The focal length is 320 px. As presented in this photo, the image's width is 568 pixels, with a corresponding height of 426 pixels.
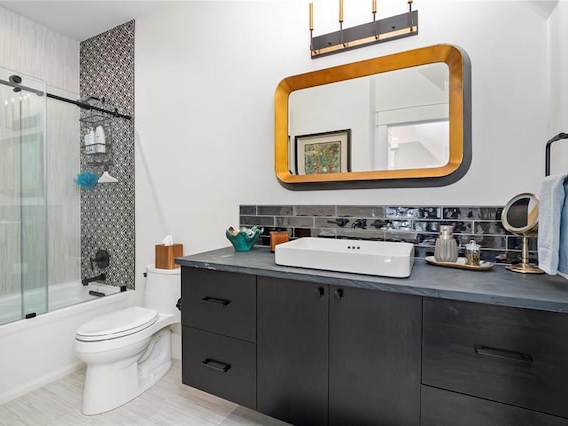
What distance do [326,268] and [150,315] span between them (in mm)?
1258

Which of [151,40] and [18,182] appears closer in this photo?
[18,182]

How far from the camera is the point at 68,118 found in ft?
8.20

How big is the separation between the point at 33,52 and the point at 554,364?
374 cm

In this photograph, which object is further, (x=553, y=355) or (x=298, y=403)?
(x=298, y=403)

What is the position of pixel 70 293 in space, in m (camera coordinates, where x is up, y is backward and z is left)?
(-0.63, -2.48, 1.67)

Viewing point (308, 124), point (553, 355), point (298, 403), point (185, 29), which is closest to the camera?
point (553, 355)

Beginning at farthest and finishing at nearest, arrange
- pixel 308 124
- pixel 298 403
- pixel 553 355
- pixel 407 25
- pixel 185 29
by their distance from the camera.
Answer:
pixel 185 29 → pixel 308 124 → pixel 407 25 → pixel 298 403 → pixel 553 355

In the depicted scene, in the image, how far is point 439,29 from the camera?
5.24 feet

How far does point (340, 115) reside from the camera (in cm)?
184

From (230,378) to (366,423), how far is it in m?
0.64

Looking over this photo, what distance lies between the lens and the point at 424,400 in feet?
3.67

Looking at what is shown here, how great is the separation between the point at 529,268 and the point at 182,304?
5.20 feet

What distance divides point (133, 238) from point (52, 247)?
1.88 feet

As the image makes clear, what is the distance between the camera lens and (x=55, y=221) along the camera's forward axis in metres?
2.44

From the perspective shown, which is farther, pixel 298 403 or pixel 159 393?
pixel 159 393

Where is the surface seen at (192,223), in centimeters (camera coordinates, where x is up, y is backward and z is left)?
(-8, -231, 67)

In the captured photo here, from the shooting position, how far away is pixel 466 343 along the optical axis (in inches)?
41.9

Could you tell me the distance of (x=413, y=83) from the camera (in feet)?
5.42

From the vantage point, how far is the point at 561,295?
1.00 meters

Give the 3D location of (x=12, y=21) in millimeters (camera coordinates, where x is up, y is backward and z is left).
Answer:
(1486, -2453, 2107)

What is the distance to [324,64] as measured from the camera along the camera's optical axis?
1.87 meters

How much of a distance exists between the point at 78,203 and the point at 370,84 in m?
2.46
